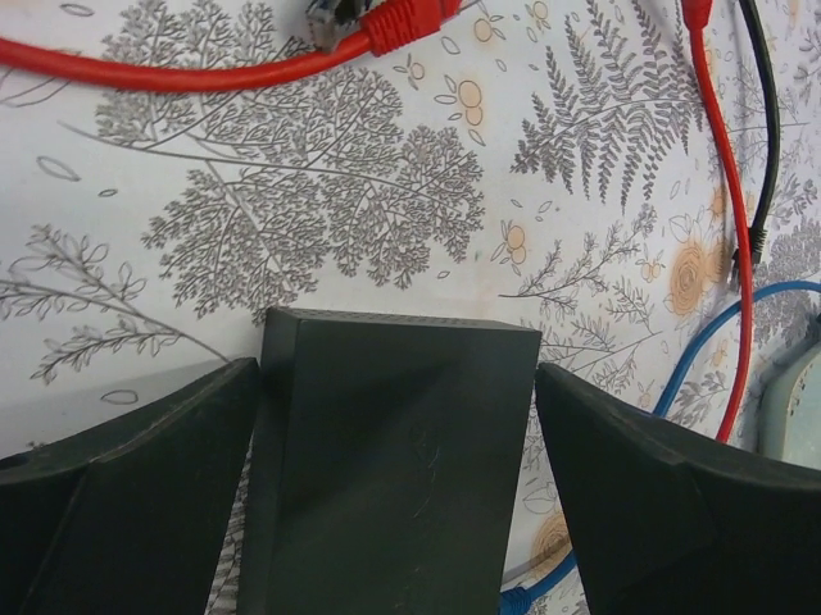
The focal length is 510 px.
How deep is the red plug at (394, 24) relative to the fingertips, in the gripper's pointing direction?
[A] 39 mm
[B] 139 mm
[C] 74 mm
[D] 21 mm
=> [C]
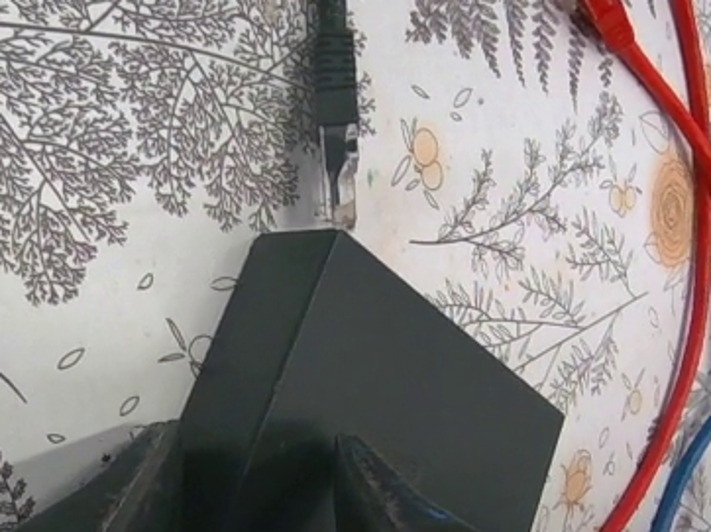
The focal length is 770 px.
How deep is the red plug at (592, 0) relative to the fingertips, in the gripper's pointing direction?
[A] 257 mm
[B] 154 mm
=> [B]
